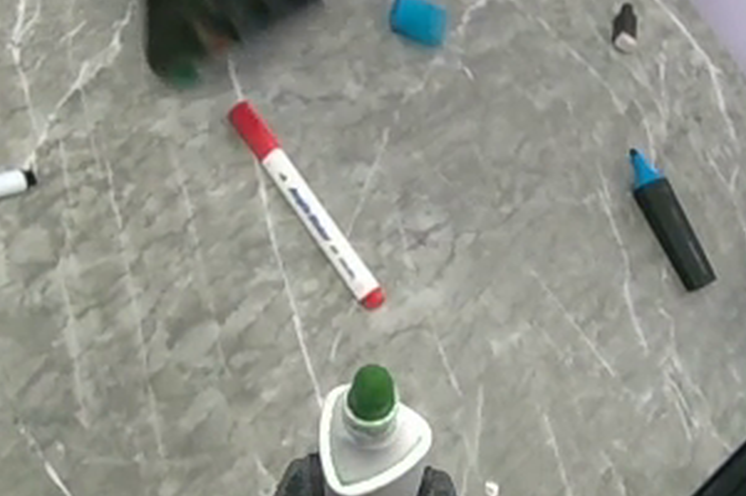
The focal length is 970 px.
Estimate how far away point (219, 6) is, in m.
0.39
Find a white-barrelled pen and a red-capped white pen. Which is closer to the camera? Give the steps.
White-barrelled pen: at (11, 182), depth ~ 41.2 cm
Red-capped white pen: at (254, 130), depth ~ 48.4 cm
Depths: 41.2 < 48.4
Closer: white-barrelled pen
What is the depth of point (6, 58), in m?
0.44
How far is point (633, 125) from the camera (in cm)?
65.0
